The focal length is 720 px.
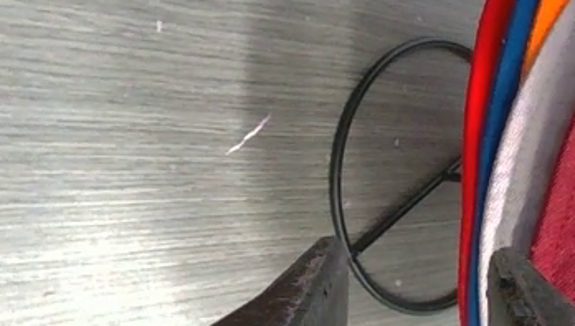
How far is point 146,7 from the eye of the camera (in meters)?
0.273

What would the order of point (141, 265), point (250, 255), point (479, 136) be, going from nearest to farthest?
point (479, 136) → point (141, 265) → point (250, 255)

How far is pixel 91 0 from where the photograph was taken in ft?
0.858

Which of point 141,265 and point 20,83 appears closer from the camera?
point 20,83

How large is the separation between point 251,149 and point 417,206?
10.2 cm

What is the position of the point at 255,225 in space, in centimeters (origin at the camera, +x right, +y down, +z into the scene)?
(-1.2, 2.6, 30.5)

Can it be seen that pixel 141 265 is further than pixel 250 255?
No

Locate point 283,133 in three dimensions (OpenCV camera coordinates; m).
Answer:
(-0.001, -0.013, 0.310)

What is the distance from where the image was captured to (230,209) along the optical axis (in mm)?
297

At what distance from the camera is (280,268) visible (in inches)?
12.30

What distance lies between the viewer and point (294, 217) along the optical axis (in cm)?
31.6

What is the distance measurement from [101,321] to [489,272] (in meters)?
0.182

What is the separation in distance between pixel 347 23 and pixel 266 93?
0.054 metres

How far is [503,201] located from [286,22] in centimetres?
14.5

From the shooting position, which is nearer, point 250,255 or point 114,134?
point 114,134

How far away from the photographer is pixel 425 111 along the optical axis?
0.359 meters

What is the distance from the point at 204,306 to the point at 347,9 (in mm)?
144

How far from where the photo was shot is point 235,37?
29.4cm

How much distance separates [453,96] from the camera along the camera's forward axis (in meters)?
0.370

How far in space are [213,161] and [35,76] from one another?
2.80 inches

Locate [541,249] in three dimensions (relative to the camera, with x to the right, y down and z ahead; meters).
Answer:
(0.070, 0.024, 0.188)

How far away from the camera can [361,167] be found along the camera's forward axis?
336 millimetres

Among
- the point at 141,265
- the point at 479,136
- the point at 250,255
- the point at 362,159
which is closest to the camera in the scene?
the point at 479,136
